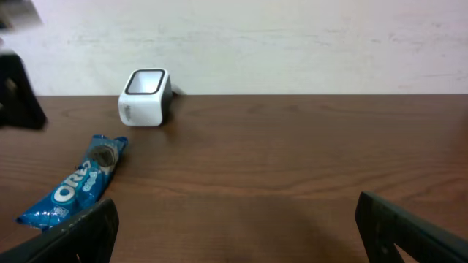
How far across, left or right, is the barcoded blue packet @ (78, 192) from the jaws? In cm, please. No need to be exact. Number only. Positive means right. -20
Report the distance the barcoded blue packet @ (78, 192) lies ahead of the fingertips along the gripper's heading. In cm, please. No need to be exact. Number only. 17
